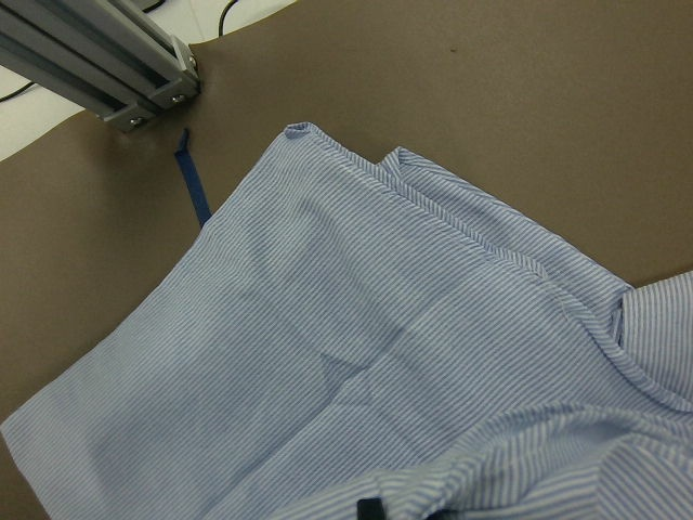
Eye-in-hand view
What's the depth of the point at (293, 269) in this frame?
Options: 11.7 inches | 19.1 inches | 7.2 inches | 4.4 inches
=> 11.7 inches
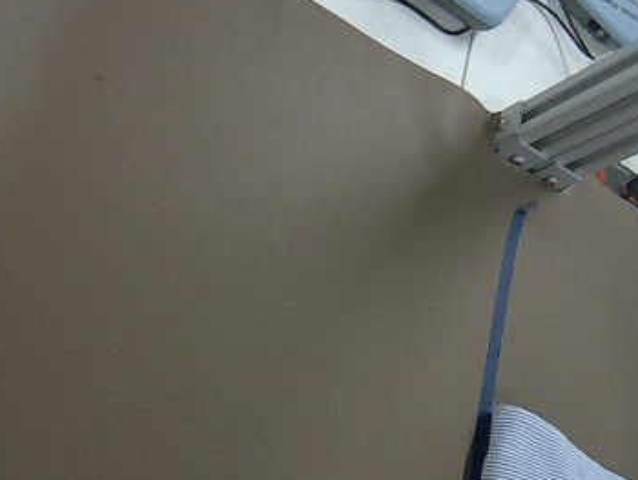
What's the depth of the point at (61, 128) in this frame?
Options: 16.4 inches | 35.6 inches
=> 16.4 inches
